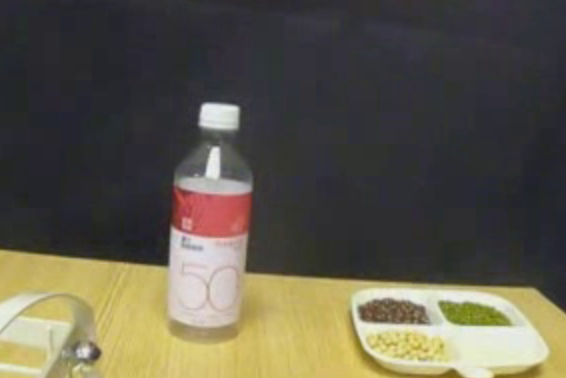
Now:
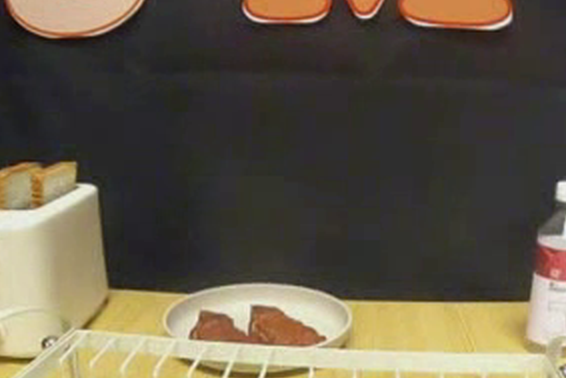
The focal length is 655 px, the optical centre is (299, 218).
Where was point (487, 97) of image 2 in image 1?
[188, 20]
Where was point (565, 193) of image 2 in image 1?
[211, 117]
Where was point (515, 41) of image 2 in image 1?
out of view
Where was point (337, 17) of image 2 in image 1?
out of view
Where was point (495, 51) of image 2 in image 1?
out of view
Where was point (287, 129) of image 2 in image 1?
out of view
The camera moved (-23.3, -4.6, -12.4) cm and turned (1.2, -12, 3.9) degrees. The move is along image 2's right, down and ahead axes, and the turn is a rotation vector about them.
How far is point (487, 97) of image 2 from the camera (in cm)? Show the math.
In image 1: (188, 20)
Lens distortion: too large to triangulate
Estimated depth ≈ 80.2 cm
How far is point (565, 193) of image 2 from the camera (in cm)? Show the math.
In image 1: (211, 117)
Lens distortion: too large to triangulate
Estimated depth ≈ 60.6 cm
